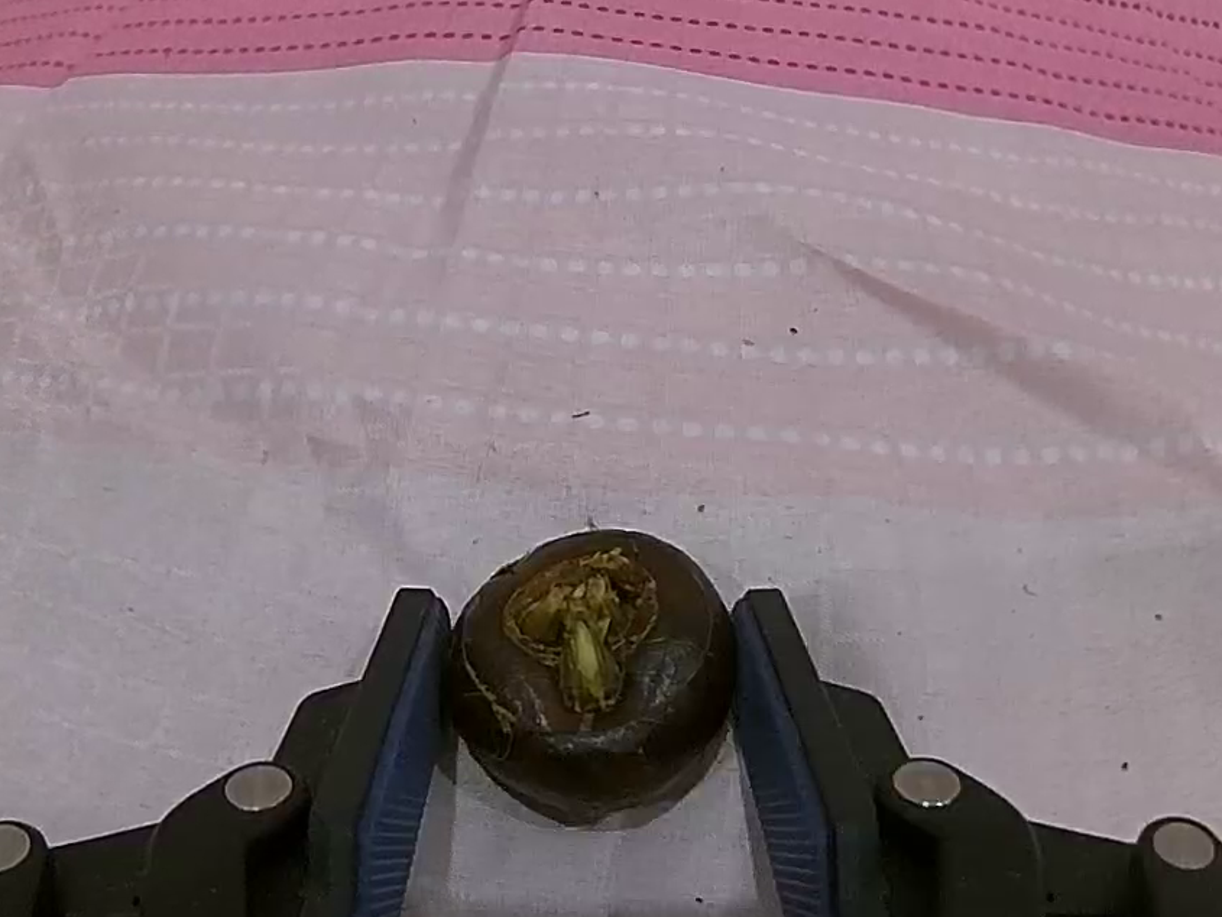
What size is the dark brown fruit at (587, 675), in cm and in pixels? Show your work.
True size ≈ 3.6 cm
Edges: (452, 718), (731, 631)
Size in the image = √((731 - 452)² + (718 - 631)²) = 292 px
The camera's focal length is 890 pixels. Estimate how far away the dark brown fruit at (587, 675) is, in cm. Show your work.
Distance = focal length × true size / size in the image = 890 × 3.6 / 292 = 11.0 cm
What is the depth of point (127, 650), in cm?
12.2
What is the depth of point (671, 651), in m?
0.104
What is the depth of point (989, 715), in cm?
11.4
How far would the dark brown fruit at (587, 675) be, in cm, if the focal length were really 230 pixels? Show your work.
Distance = focal length × true size / size in the image = 230 × 3.6 / 292 = 2.8 cm
